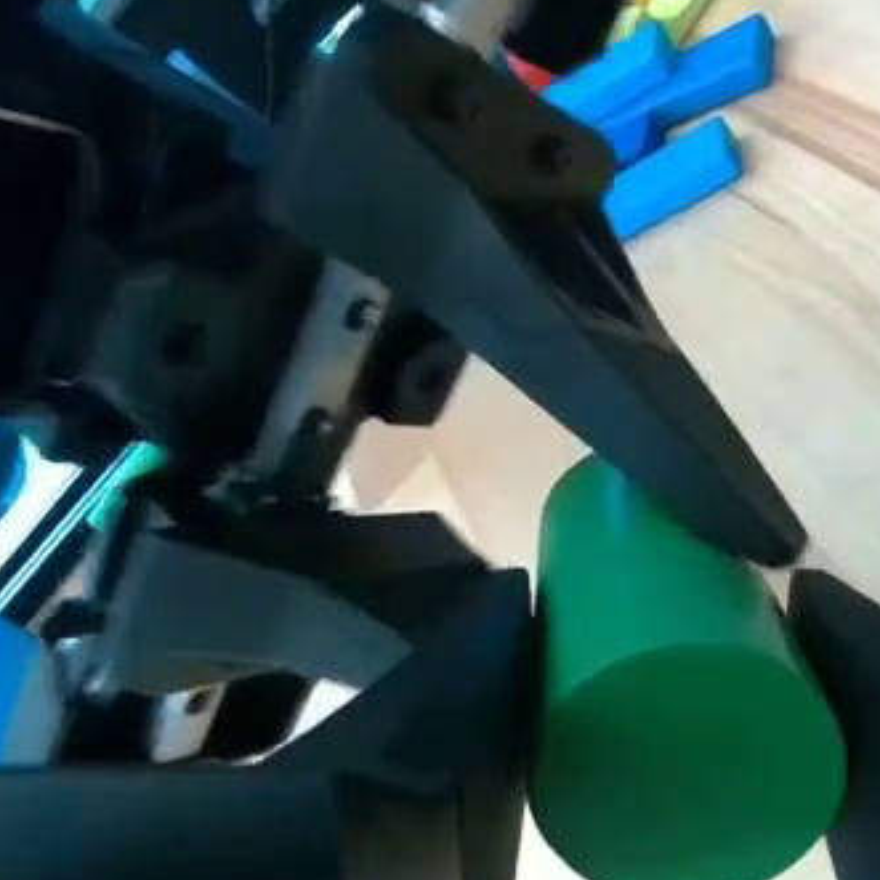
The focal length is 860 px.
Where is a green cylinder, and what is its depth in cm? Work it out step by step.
Pixel: (689, 767)
Edges: (545, 679), (819, 691)
Size in pixels = √((819 - 545)² + (691 - 679)²) = 274 px
True size ≈ 2.6 cm
Distance from the camera = focal length · true size / size in pixels = 860 · 2.6 / 274 = 8.2 cm
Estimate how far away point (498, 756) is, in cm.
7.4
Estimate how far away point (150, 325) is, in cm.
12.9
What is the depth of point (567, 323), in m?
0.102
